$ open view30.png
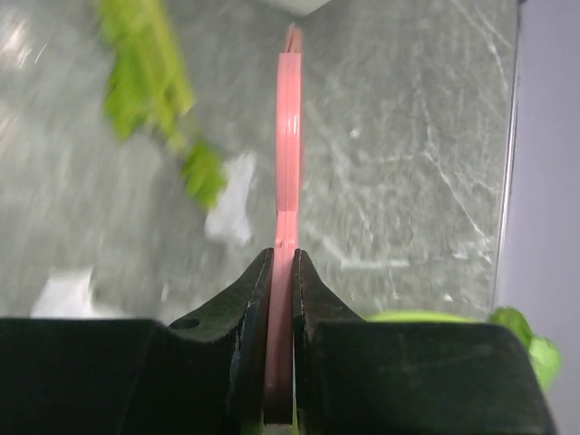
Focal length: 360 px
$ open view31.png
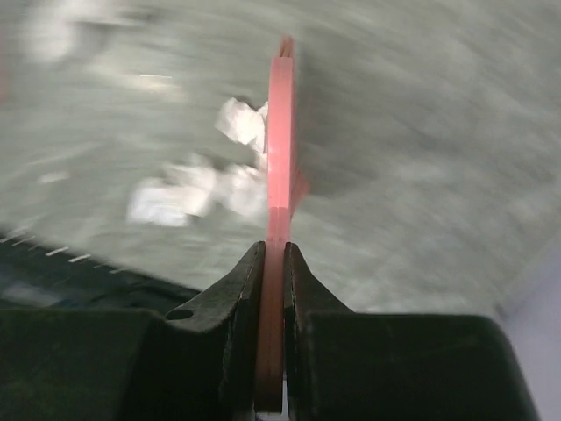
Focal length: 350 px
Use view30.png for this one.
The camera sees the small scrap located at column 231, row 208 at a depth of 33.5 cm.
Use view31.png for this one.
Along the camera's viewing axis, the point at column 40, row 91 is 24.8 cm out.
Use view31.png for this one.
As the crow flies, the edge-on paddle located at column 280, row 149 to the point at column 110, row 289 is 27.7 cm.
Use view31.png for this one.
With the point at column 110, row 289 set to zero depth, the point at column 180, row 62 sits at -9.8 cm.
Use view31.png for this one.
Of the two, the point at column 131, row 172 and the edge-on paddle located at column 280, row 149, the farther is the point at column 131, row 172.
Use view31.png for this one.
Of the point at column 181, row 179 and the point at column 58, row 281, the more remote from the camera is the point at column 58, row 281.
